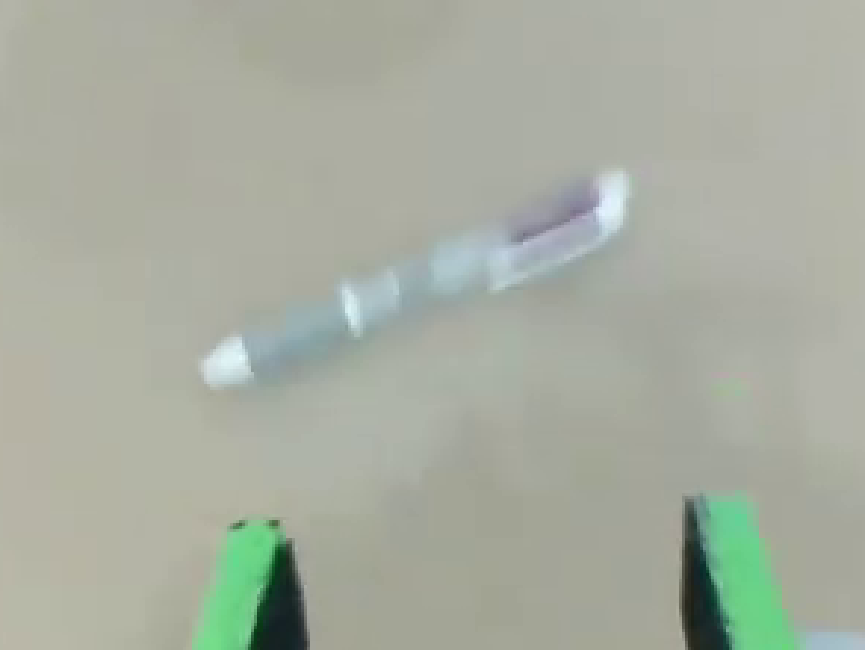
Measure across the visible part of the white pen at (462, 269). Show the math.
True size ≈ 14.4 cm
Edges: (205, 377), (628, 201)
Apparent size = √((628 − 205)² + (377 − 201)²) = 458 px
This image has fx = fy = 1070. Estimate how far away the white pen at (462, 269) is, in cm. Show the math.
Depth = focal length × true size ÷ apparent size = 1070 × 14.4 ÷ 458 = 33.6 cm
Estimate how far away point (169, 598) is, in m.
0.34
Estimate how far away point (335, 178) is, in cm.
33.9
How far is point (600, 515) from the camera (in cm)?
33.1
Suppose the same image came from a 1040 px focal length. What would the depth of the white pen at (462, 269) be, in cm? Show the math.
Depth = focal length × true size ÷ apparent size = 1040 × 14.4 ÷ 458 = 32.7 cm
